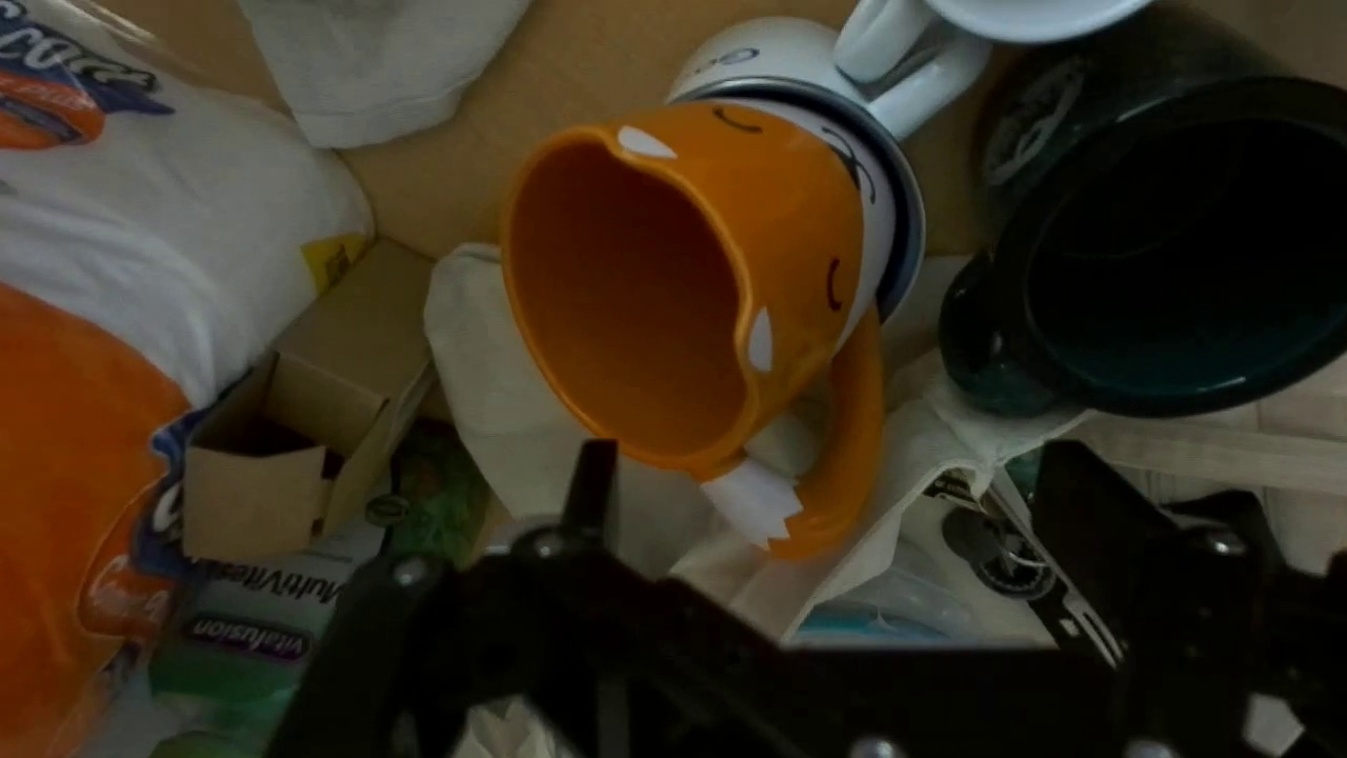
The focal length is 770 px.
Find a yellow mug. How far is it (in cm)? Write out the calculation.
Position in the image: (695, 314)
Endpoints: (512, 309), (877, 336)
Apparent size = sqrt((877 - 512)^2 + (336 - 309)^2) = 366 px
Real size ≈ 10.5 cm
Distance from the camera = focal length * real size / apparent size = 770 * 10.5 / 366 = 22.1 cm
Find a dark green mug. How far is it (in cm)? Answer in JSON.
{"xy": [1148, 303], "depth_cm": 26.3}
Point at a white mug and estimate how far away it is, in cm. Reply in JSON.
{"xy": [787, 51], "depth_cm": 22.9}
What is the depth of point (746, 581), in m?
0.302
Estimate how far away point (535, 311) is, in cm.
20.4
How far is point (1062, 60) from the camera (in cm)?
23.9
